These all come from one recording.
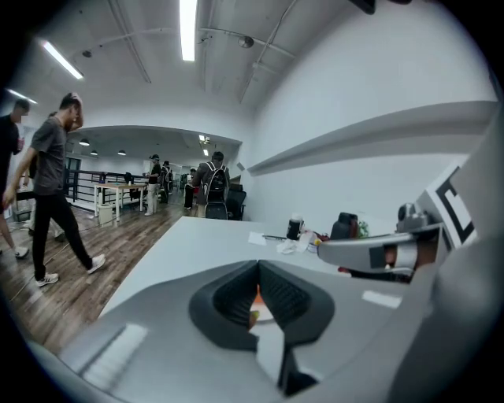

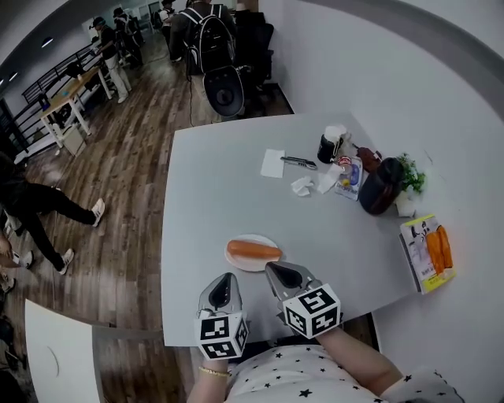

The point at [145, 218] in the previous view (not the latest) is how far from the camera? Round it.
2.2 metres

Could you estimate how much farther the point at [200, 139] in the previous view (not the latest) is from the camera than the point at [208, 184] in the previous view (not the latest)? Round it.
2.4 metres

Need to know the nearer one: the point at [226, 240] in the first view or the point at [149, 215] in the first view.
the point at [226, 240] in the first view

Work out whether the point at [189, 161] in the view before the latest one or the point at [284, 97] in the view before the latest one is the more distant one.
the point at [189, 161] in the view before the latest one

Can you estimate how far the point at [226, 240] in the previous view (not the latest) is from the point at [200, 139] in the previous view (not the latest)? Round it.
4.5 metres

